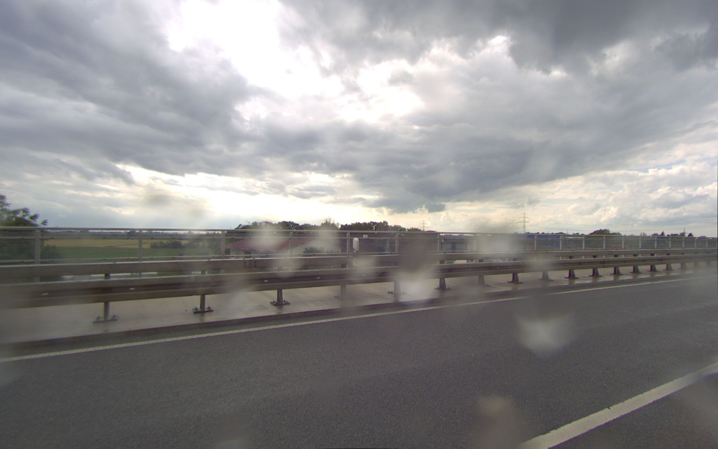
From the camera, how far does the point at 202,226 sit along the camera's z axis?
9.11 metres

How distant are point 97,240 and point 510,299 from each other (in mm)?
8853

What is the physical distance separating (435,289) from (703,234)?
2706 centimetres

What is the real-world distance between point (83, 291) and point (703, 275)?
17.1m

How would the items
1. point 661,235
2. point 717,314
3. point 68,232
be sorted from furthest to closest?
point 661,235
point 68,232
point 717,314

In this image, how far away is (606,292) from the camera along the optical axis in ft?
28.7

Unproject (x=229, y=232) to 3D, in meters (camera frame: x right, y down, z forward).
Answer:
(-3.39, 0.13, 9.40)

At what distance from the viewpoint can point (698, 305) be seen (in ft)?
24.5

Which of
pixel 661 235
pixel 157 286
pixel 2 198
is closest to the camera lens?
pixel 157 286

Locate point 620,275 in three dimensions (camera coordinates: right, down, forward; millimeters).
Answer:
(8188, 1466, 11635)

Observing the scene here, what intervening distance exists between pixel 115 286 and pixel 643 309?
29.6 ft

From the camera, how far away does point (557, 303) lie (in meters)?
7.40

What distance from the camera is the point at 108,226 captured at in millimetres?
8145

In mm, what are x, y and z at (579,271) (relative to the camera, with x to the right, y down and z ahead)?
(7136, 1409, 12076)

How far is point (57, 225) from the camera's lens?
7.71 meters

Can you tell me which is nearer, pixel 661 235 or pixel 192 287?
pixel 192 287

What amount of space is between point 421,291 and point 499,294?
5.99 ft

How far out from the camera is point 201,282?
5.94 meters

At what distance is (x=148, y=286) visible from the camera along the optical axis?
218 inches

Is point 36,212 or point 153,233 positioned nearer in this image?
point 153,233

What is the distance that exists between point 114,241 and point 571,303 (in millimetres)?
9761

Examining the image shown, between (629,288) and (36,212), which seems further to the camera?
(36,212)

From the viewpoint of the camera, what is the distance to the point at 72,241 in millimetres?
7863
